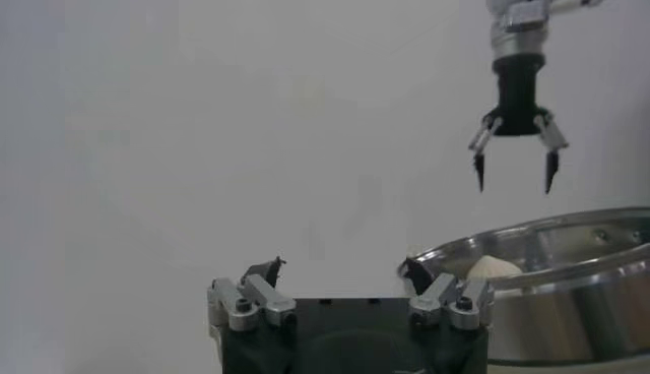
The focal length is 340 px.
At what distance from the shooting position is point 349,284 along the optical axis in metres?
0.712

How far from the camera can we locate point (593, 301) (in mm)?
244

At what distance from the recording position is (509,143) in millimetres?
783

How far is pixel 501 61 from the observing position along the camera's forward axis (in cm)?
44.8

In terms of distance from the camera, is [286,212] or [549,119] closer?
[549,119]

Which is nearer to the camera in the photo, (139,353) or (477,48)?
(139,353)

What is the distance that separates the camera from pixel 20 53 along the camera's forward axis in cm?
65.2

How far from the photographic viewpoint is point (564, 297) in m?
0.249

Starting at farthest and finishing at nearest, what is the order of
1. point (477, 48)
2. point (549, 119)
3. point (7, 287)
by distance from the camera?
point (477, 48) > point (7, 287) > point (549, 119)

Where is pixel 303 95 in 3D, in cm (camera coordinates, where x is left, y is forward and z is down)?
(5.1, 72.7, -20.3)

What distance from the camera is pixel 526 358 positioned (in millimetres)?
260

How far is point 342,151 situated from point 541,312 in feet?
1.717

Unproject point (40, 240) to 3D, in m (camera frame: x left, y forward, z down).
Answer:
(0.559, 0.645, 0.101)

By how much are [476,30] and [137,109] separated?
2.573ft

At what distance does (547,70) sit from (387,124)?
0.442 meters

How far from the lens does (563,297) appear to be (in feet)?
0.817

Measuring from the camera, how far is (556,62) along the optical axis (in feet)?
2.695

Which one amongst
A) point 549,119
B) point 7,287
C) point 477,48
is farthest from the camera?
point 477,48

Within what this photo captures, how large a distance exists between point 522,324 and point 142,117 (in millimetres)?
723

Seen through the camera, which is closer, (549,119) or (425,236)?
(549,119)

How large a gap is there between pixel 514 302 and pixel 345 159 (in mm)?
504

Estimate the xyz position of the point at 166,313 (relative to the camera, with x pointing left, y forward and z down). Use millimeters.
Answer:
(323, 667, 251)

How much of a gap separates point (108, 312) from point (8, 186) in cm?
30.9
